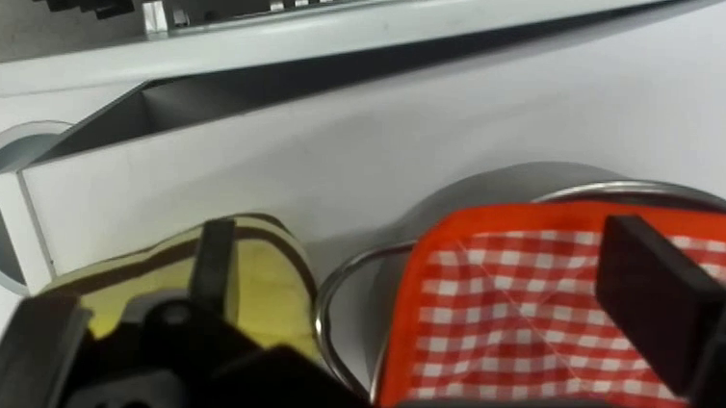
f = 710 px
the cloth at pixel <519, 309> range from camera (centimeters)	17.9
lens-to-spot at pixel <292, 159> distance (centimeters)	22.4
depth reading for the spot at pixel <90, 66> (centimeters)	17.5
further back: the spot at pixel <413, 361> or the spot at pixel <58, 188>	spot at pixel <58, 188>
